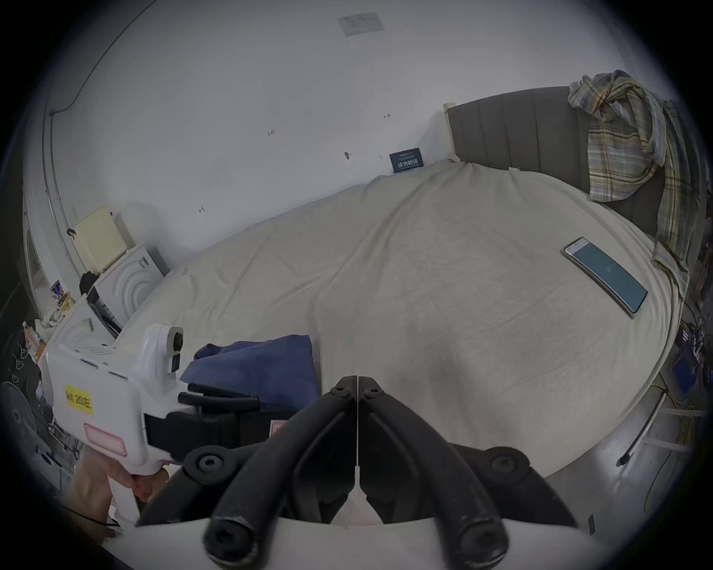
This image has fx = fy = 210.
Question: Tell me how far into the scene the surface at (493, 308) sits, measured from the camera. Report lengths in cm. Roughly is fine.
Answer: 21 centimeters

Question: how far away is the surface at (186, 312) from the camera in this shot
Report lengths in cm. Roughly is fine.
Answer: 47 centimeters

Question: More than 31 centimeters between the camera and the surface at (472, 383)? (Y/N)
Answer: N

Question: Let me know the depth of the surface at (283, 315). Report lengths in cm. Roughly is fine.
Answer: 33 centimeters

